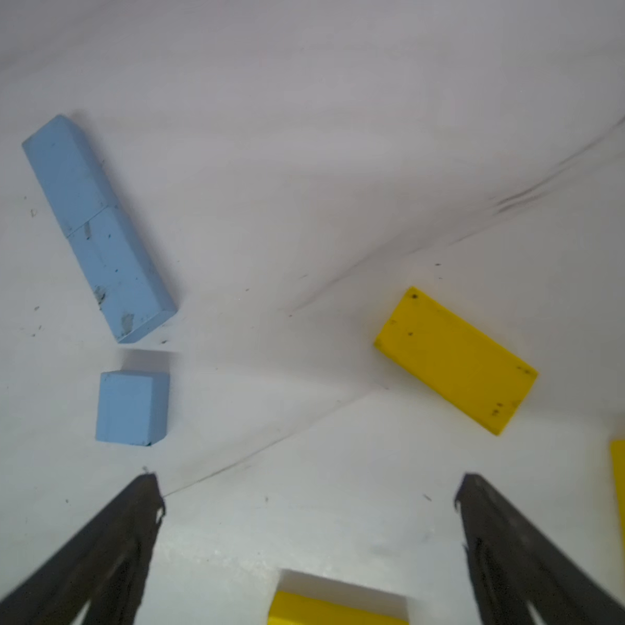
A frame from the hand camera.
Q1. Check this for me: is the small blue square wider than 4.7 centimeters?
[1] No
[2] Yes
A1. 1

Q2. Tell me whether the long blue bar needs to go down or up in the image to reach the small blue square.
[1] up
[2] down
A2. 2

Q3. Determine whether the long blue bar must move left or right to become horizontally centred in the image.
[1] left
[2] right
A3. 2

